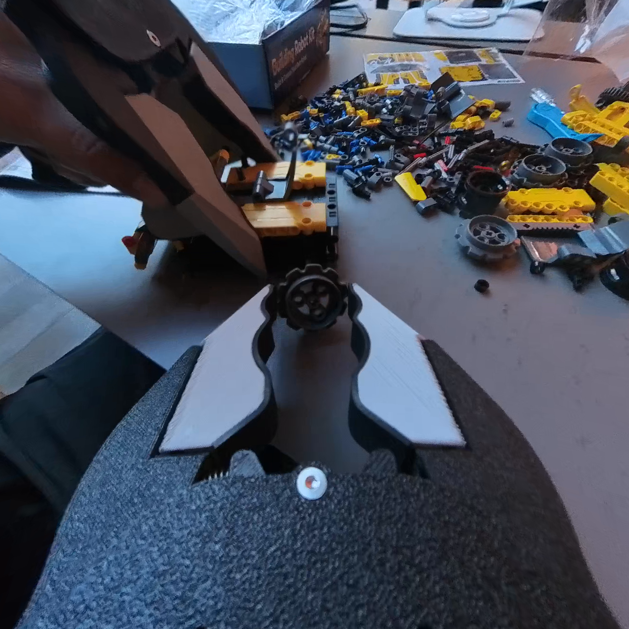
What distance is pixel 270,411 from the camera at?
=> Maybe 7.2 centimeters.
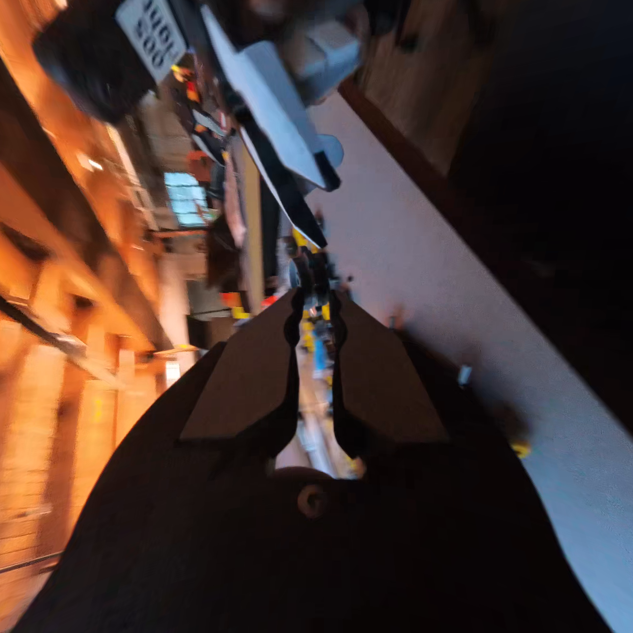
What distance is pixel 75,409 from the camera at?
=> Maybe 402.5 centimeters.
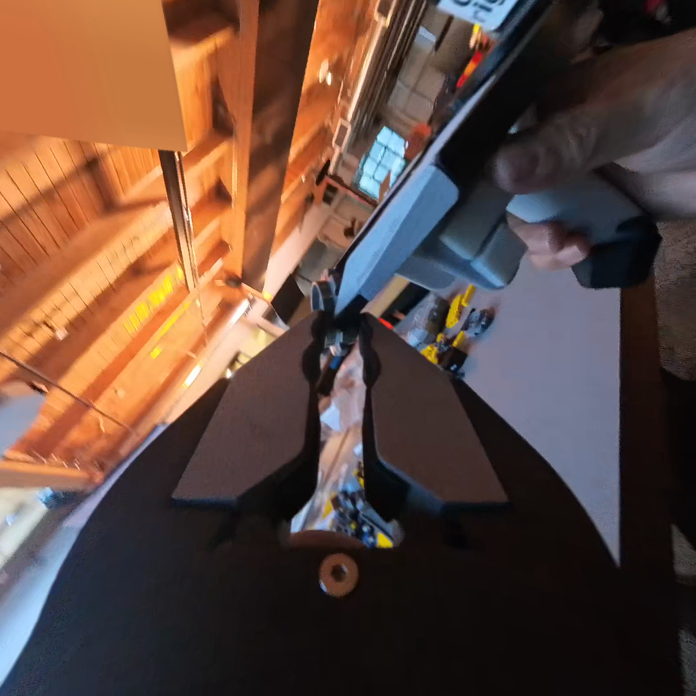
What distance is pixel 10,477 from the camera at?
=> Maybe 345.9 centimeters.
